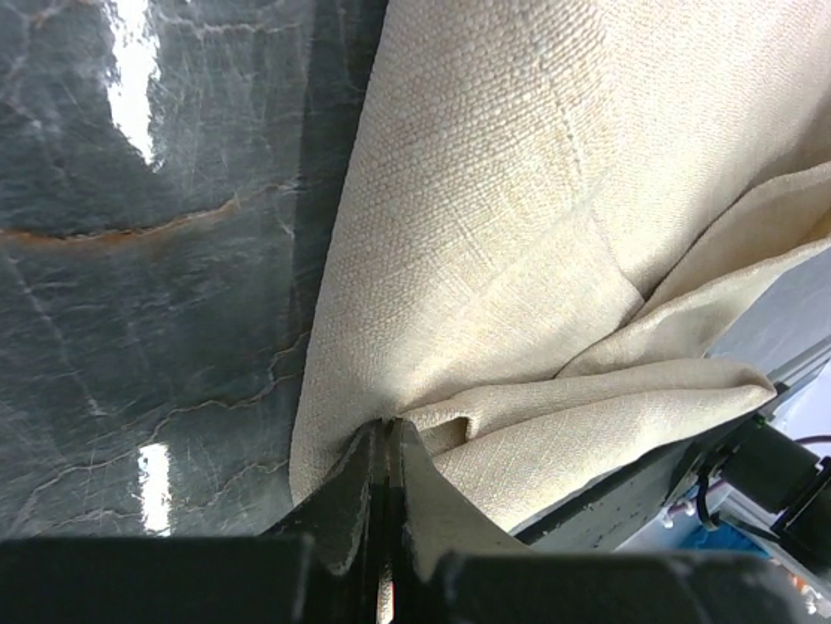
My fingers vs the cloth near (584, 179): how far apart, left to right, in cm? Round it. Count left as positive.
-4
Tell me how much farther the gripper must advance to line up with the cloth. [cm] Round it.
3
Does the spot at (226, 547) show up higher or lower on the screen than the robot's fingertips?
lower
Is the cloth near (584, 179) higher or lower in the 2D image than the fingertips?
higher
